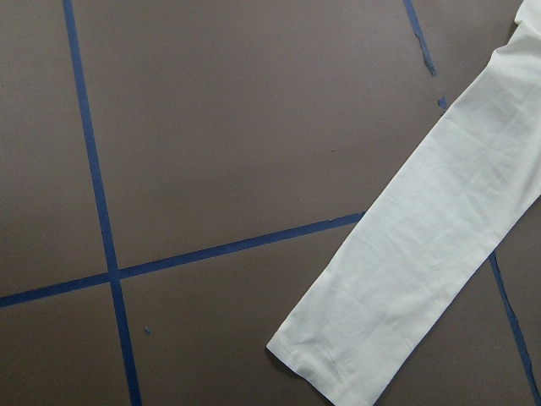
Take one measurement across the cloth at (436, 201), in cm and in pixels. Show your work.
Physical size ≈ 13.5 cm
Edges: (397, 172), (495, 246)
Size in pixels = sqrt((495 - 397)^2 + (246 - 172)^2) = 123 px
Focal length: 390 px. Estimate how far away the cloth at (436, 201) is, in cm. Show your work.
Distance from the camera = focal length * physical size / size in pixels = 390 * 13.5 / 123 = 42.8 cm
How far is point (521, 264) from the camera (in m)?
0.435
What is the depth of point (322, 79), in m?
0.459
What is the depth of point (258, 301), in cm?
40.8
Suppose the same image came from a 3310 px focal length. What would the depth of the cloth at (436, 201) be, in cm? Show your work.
Distance from the camera = focal length * physical size / size in pixels = 3310 * 13.5 / 123 = 363.3 cm
